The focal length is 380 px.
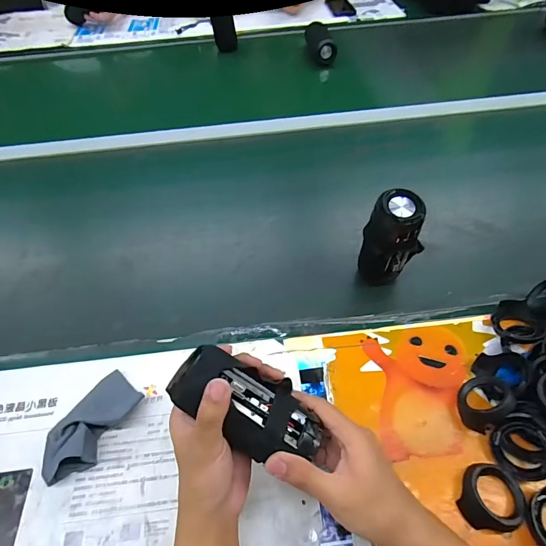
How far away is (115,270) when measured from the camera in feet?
2.15

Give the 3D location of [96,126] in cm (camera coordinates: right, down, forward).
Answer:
(-68.3, -56.5, 145.1)

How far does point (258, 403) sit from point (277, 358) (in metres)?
0.16

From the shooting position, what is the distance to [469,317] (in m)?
0.52

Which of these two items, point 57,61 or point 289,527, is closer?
point 289,527

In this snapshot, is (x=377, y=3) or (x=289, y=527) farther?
(x=377, y=3)

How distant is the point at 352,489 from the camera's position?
1.082ft

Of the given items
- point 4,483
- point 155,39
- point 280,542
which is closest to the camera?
point 280,542

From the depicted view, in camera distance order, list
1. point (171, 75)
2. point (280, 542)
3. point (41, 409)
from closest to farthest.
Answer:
point (280, 542), point (41, 409), point (171, 75)

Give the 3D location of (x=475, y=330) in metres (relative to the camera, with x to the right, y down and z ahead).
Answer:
(0.279, 0.080, 0.518)

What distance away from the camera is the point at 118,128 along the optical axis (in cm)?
147.5

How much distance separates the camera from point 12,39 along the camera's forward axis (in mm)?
1279

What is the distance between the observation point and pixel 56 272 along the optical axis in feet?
2.10

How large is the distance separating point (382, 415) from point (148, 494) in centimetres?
28.3

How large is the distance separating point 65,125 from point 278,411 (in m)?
1.49

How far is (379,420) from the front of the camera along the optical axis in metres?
0.45

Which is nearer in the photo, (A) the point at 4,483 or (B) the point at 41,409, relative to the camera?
(A) the point at 4,483

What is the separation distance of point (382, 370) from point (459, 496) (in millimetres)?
151

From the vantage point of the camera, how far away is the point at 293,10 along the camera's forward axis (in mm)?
1321

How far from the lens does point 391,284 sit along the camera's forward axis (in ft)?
1.98

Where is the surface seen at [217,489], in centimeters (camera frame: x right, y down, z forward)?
(-4.8, 18.8, 32.6)

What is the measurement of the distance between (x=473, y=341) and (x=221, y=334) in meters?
0.34

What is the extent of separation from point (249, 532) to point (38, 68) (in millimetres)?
1549
